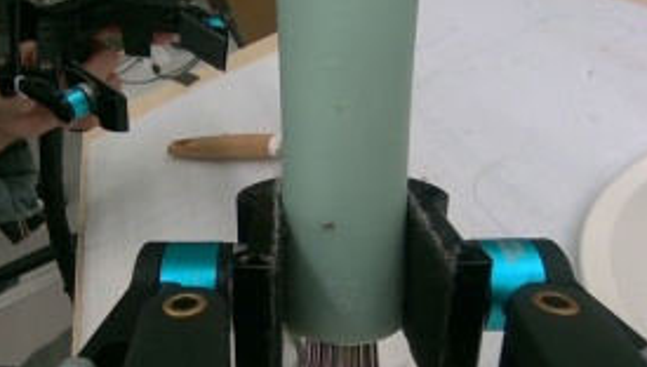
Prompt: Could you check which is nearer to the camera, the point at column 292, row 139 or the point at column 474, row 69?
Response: When the point at column 292, row 139 and the point at column 474, row 69 are compared by distance to the camera, the closer is the point at column 292, row 139.

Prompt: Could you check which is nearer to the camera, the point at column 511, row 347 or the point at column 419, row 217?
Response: When the point at column 511, row 347 and the point at column 419, row 217 are compared by distance to the camera, the closer is the point at column 511, row 347.

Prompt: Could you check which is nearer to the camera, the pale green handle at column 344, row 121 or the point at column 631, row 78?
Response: When the pale green handle at column 344, row 121 and the point at column 631, row 78 are compared by distance to the camera, the closer is the pale green handle at column 344, row 121.

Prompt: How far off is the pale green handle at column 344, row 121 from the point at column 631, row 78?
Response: As the crow flies, the point at column 631, row 78 to the pale green handle at column 344, row 121 is 36.8 centimetres.

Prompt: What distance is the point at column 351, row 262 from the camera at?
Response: The picture puts the point at column 351, row 262 at a depth of 8.9 centimetres.

